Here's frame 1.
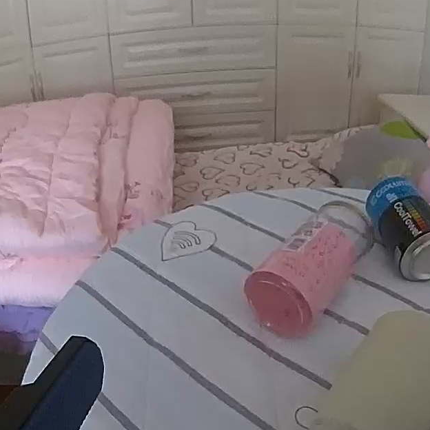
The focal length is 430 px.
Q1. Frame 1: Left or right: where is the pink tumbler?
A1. Right.

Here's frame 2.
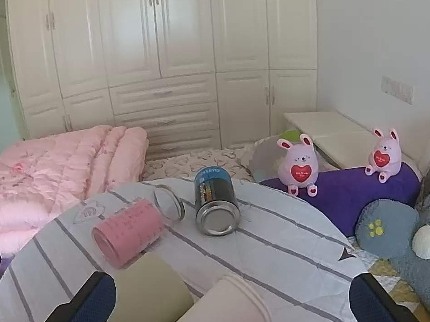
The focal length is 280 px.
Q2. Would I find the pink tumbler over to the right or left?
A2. Left.

